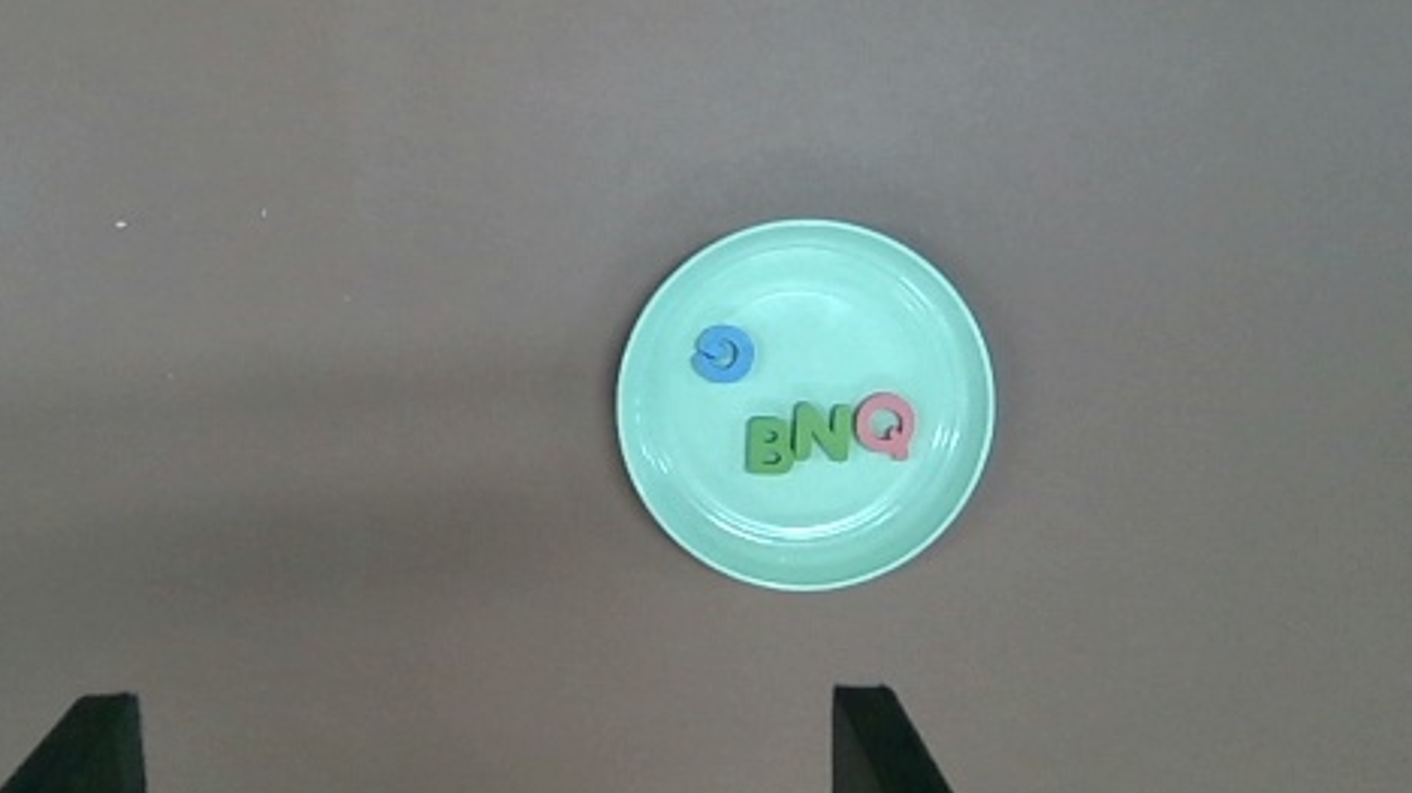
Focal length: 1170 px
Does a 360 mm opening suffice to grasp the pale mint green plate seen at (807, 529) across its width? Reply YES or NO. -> YES
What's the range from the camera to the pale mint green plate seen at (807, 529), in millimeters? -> 634
